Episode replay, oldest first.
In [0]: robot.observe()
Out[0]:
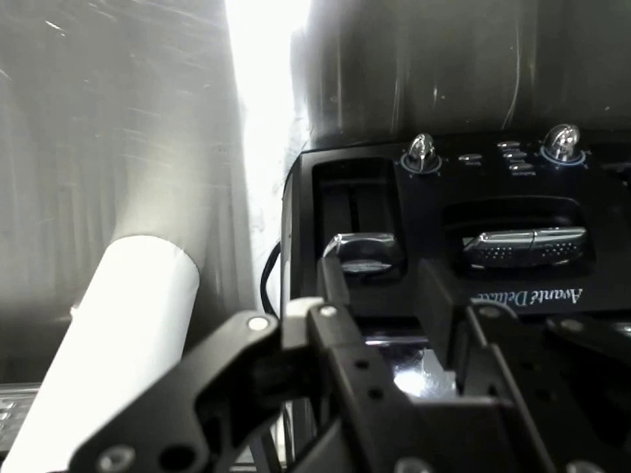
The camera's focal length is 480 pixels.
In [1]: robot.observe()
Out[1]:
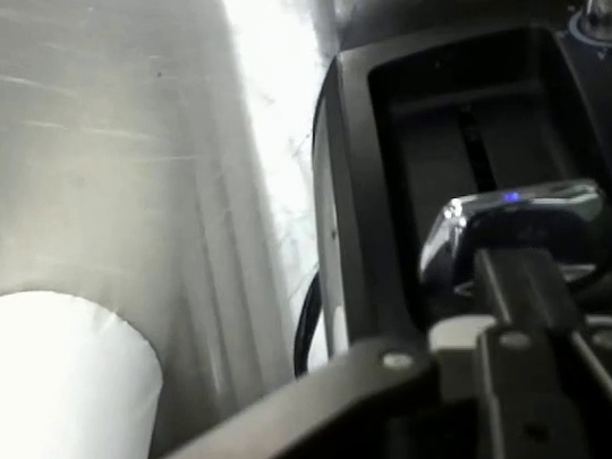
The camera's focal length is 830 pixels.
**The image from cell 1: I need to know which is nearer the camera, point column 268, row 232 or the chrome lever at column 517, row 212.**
The chrome lever at column 517, row 212

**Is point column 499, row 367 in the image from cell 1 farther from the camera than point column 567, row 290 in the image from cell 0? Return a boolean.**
False

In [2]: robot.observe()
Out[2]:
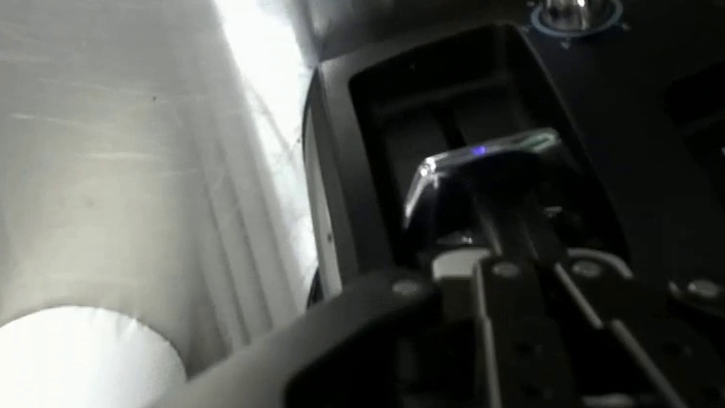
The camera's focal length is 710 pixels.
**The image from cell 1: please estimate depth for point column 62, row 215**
322 millimeters

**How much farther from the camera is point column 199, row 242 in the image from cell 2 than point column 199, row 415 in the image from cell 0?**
212 millimeters

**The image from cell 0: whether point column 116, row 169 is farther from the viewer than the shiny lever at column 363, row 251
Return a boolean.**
True

